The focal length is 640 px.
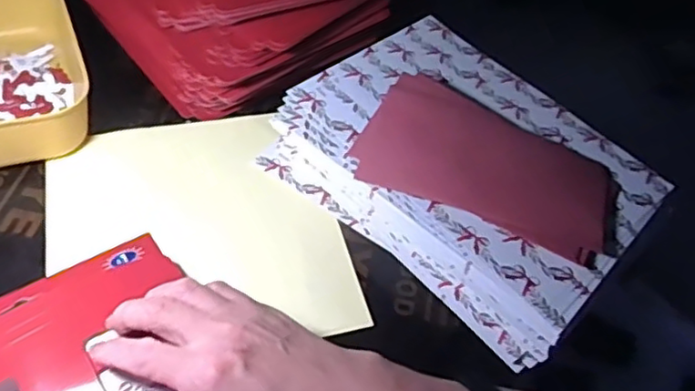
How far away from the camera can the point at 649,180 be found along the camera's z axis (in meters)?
0.510

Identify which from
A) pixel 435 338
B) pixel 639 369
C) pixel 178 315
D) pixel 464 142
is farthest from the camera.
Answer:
pixel 639 369

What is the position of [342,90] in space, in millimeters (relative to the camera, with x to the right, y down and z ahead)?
(-4, -86, 528)

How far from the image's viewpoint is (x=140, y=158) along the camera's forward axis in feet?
1.751

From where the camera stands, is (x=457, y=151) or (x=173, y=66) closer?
(x=457, y=151)

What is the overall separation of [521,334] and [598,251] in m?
0.081

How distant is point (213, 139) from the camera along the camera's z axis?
1.789ft

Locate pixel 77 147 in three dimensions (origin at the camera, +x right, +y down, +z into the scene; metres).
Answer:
(-0.220, -0.039, 0.518)

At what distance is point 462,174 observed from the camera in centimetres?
48.1

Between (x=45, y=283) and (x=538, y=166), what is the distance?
37.1 centimetres

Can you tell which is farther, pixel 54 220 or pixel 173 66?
pixel 173 66

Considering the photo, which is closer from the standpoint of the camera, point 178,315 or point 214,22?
point 178,315

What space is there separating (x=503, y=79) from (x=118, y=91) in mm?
337

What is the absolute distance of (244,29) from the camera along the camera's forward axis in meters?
0.531

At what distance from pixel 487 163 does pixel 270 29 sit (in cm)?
21.1

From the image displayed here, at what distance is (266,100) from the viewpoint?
57.1 centimetres

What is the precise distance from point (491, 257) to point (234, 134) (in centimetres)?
24.2

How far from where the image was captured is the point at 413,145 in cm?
48.7

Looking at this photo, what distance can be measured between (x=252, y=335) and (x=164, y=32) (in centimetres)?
29.9

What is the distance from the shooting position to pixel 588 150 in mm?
523

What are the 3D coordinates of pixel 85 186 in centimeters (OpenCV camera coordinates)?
(-20.8, -0.7, 50.5)

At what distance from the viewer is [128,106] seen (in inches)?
21.83

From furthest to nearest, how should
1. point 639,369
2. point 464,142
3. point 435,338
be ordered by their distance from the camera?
point 639,369, point 464,142, point 435,338
